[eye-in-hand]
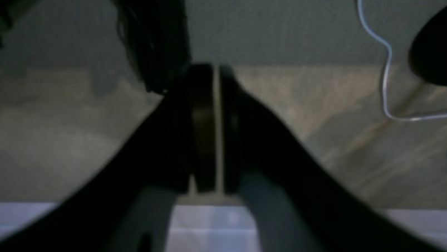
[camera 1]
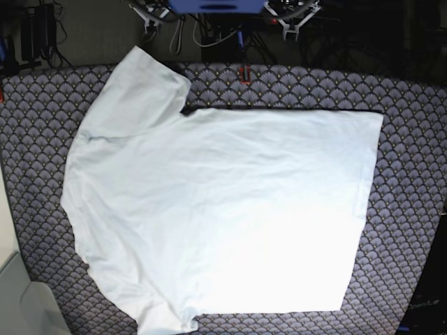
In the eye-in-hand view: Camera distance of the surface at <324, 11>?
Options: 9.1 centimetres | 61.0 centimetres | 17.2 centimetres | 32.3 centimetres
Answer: 61.0 centimetres
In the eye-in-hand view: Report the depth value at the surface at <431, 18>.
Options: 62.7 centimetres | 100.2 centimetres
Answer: 62.7 centimetres
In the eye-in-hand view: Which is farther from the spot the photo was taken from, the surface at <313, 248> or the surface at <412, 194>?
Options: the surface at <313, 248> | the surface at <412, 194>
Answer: the surface at <412, 194>
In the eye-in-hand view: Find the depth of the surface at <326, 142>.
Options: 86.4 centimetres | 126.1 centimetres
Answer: 86.4 centimetres
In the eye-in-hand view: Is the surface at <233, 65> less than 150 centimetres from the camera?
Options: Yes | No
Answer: Yes
